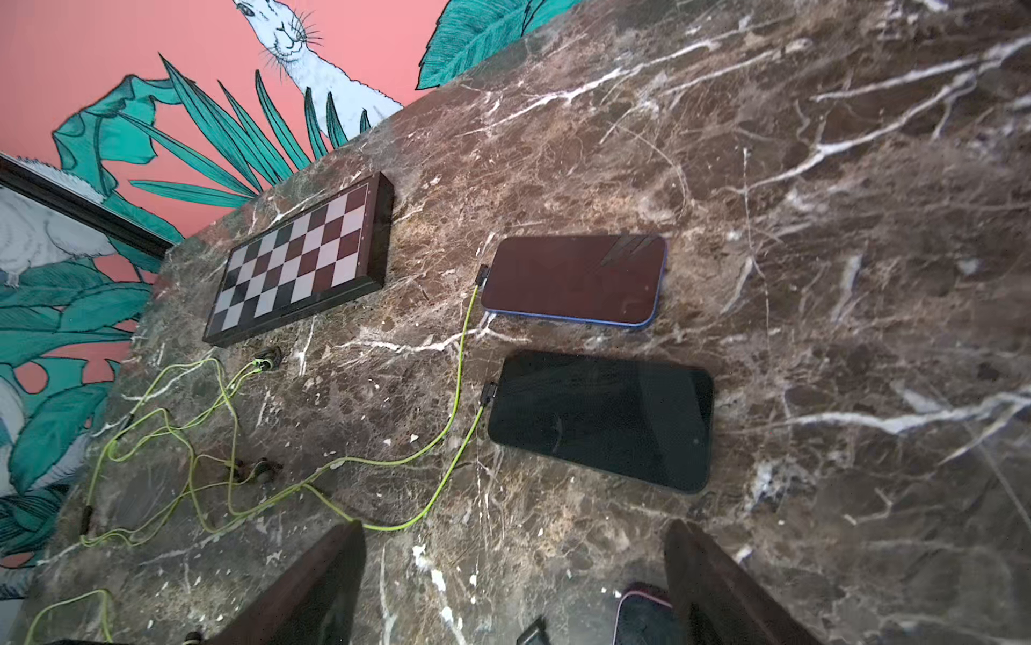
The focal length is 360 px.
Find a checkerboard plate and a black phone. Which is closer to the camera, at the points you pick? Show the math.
Checkerboard plate: at (313, 263), depth ≈ 41.9 cm
Black phone: at (614, 415), depth ≈ 23.7 cm
Depths: 23.7 < 41.9
Closer to the camera: black phone
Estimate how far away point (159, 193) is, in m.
0.648
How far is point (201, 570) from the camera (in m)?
0.356
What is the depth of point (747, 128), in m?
0.279
